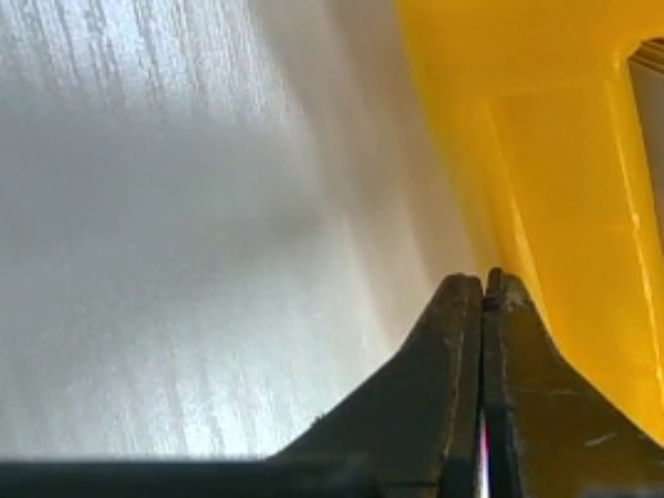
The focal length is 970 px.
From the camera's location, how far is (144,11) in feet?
0.42

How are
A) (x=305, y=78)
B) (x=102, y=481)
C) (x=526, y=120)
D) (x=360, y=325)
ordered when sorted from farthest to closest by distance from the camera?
(x=360, y=325)
(x=305, y=78)
(x=526, y=120)
(x=102, y=481)

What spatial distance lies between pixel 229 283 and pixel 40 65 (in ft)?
0.15

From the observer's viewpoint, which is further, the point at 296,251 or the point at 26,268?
the point at 296,251

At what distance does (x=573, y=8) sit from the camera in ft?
0.37

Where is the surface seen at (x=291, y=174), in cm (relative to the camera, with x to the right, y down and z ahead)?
(-0.6, -1.2, 15.3)

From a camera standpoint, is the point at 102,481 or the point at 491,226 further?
the point at 491,226

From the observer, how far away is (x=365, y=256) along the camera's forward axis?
0.17m

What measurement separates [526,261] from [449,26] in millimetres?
40

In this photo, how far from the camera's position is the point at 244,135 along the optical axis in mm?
145

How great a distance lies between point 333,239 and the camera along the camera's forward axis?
16.3cm

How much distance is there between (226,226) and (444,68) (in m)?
0.04

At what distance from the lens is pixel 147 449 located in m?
0.16

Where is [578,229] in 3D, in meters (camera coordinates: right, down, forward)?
(0.035, -0.003, 0.137)

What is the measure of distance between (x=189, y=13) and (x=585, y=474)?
85 mm

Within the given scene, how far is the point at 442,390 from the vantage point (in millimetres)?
97

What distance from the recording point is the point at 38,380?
0.14 meters

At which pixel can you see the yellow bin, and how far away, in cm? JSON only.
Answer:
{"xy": [541, 112], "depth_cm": 12.5}
